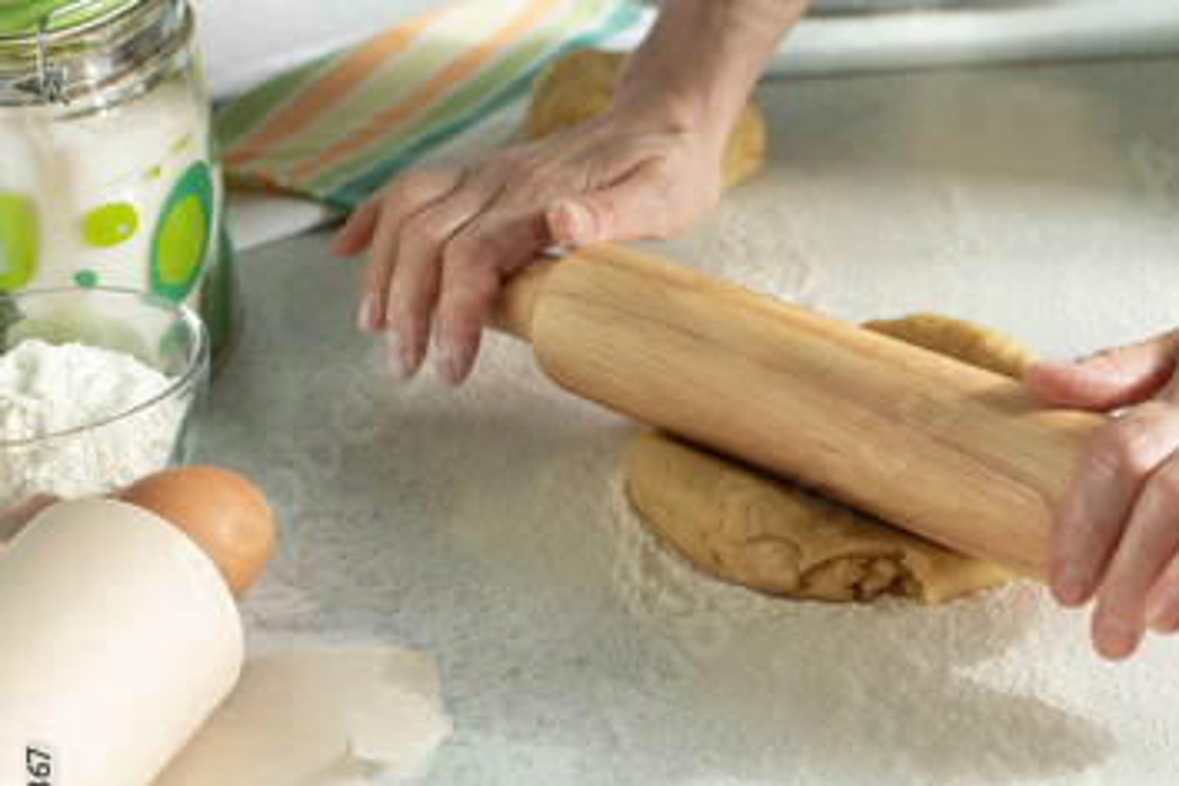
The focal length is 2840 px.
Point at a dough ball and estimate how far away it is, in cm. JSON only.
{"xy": [807, 521], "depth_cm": 93.5}
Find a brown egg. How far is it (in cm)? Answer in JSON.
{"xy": [214, 517], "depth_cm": 90.2}
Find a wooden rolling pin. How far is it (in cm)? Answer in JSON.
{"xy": [907, 441], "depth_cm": 90.2}
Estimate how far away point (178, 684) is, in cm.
85.2
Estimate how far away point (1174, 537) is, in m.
0.85
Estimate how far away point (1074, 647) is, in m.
0.92
